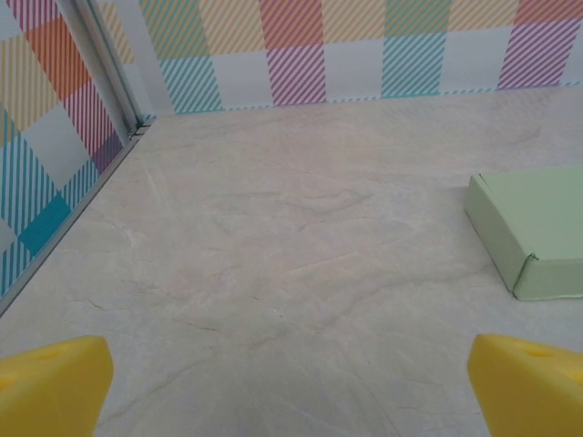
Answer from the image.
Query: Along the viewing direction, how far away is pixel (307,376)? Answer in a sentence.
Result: That's 23.7 centimeters.
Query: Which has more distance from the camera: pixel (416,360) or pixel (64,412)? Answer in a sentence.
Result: Pixel (416,360), it's more distant.
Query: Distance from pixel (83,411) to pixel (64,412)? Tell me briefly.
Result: About 0.8 centimeters.
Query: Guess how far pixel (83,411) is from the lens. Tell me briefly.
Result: 8.3 centimeters, roughly.
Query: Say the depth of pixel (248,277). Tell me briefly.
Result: Roughly 30.8 centimeters.
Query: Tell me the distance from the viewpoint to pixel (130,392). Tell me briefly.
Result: About 24.2 centimeters from the camera.
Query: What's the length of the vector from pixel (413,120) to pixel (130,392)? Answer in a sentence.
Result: I get 44.4 centimeters.
